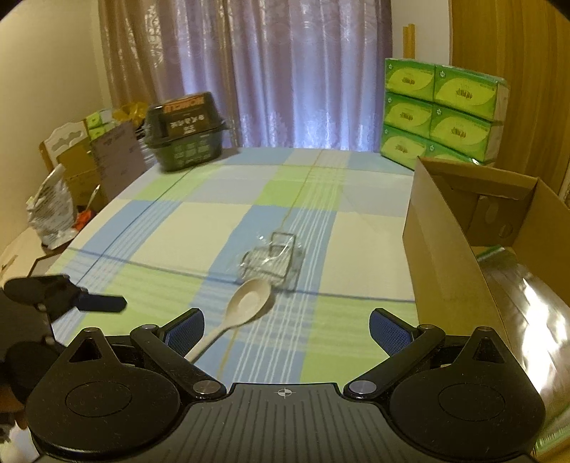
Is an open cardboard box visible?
Yes.
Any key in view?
No.
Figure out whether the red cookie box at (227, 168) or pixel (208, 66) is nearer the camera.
No red cookie box in this image.
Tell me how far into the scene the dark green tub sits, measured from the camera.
557 mm.
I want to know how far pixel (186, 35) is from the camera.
1086 mm.
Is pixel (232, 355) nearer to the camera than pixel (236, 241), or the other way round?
Pixel (232, 355).
